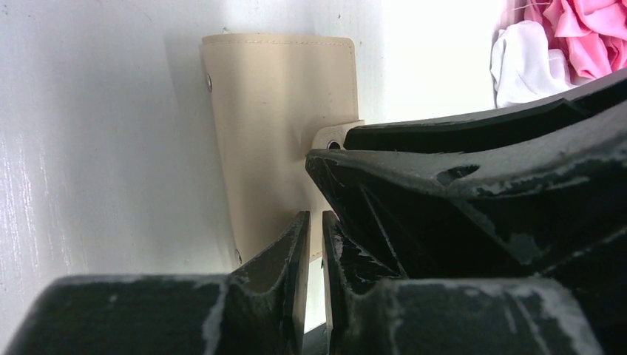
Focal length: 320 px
> How much more forward travel do the fingers need to be level with the tan card holder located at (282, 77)?
1.3in
> Looking at the gripper, is the tan card holder off to its left or its right?
Options: right | left
left
